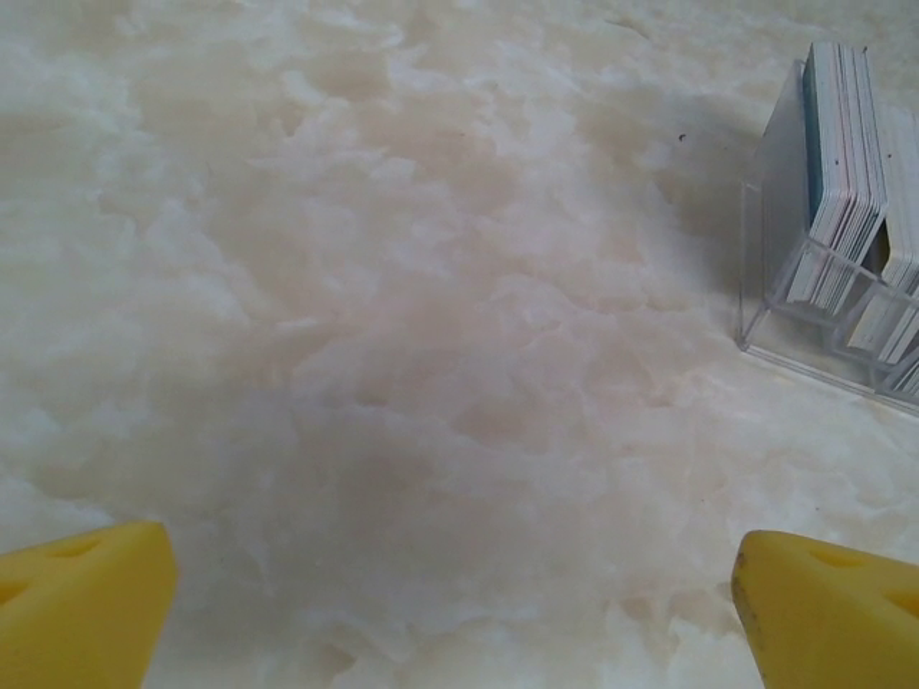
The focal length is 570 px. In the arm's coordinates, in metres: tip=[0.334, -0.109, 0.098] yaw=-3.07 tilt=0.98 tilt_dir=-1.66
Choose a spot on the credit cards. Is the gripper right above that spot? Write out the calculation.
Credit cards: pixel (839, 158)
Spot straight below the gripper: (386, 600)
Gap right in the picture ≈ 0.127 m
Gap up in the picture ≈ 0.126 m
Picture right, in the arm's axes = (cos(yaw), sin(yaw)) = (cos(-3.07), sin(-3.07)) = (-0.997, -0.072)
Picture up, in the arm's axes = (-sin(yaw), cos(yaw)) = (0.072, -0.997)
Move = gap right × picture right + gap up × picture up = 0.127 × (-0.997, -0.072) + 0.126 × (0.072, -0.997) = (-0.118, -0.135) m
Target = tip + move = (0.334, -0.109) + (-0.118, -0.135) = (0.216, -0.244) m
Length of the move = √((-0.118)² + (-0.135)²) = 0.179 m
Lined up (within 0.02 m)? 0.179 ≥ 0.02, so no
